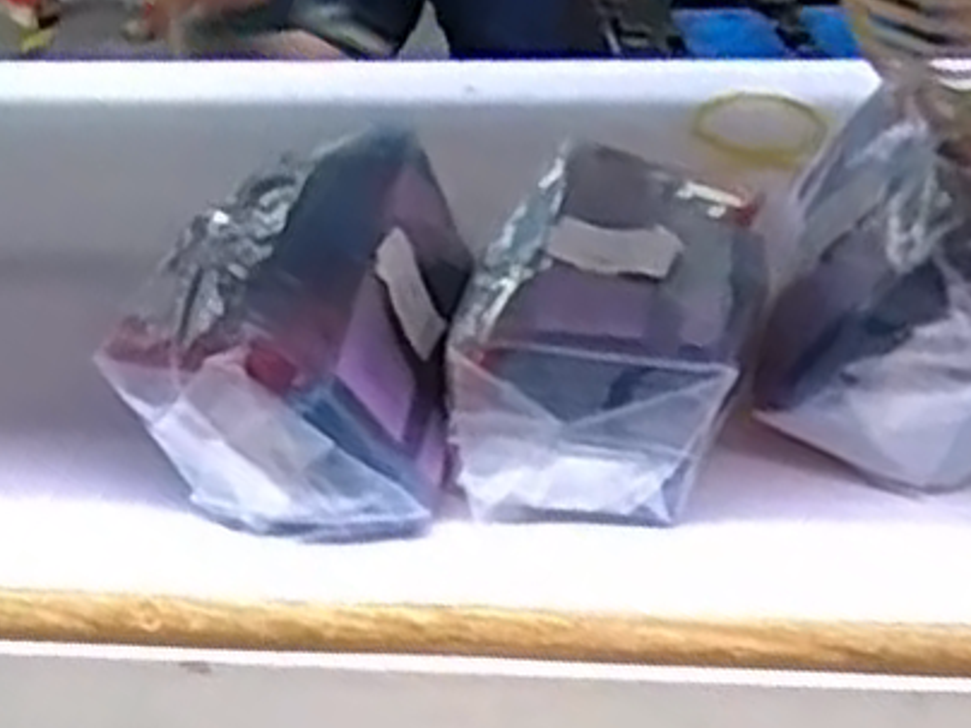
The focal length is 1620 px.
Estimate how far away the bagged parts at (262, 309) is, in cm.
41.1
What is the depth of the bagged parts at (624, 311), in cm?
40.8
